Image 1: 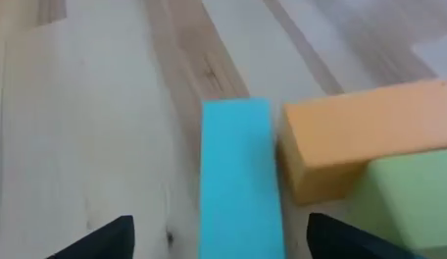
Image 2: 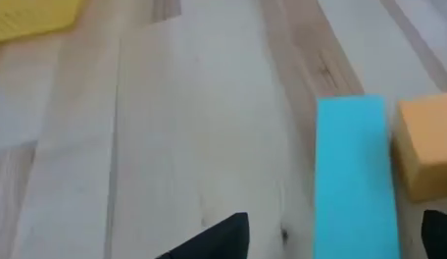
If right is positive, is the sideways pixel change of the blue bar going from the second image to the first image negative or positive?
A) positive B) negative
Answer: B
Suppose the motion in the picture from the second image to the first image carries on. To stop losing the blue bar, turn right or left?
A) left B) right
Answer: A
